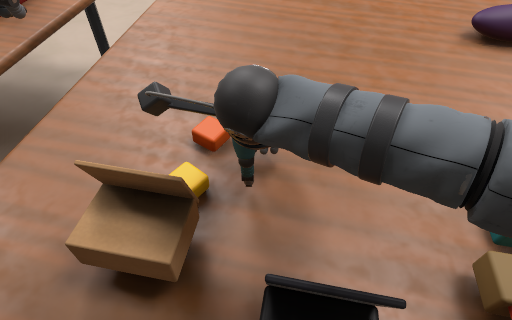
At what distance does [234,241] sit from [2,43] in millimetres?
1286

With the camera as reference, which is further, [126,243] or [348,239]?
[348,239]

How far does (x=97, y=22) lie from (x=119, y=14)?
118.7 cm

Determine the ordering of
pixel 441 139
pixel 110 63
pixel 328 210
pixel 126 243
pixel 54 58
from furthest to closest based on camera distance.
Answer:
pixel 54 58 → pixel 110 63 → pixel 328 210 → pixel 126 243 → pixel 441 139

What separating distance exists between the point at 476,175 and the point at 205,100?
52.4 centimetres

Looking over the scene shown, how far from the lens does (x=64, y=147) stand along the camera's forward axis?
54.6 centimetres

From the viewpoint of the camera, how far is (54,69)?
213.1 cm

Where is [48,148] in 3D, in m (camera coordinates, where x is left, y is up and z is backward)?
(0.348, 0.019, -0.544)

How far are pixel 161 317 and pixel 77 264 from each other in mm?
133

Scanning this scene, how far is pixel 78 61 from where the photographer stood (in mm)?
2201

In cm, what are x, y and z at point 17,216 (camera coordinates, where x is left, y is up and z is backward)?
(33.5, -7.9, -45.5)

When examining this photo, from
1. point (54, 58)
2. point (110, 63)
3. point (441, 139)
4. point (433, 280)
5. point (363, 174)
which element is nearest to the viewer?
point (441, 139)

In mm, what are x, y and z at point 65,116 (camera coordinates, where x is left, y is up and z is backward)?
(352, 80, -598)

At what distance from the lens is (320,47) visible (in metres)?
0.789

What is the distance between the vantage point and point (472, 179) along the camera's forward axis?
7.23 inches

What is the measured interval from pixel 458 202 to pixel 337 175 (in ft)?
1.066

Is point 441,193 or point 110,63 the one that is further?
point 110,63

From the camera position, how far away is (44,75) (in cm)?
208.3

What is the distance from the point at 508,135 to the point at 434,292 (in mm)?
294

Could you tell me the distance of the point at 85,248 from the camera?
1.136 feet

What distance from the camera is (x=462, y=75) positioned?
2.369 feet

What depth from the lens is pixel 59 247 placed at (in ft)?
1.397

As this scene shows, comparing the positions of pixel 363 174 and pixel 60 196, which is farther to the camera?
pixel 60 196
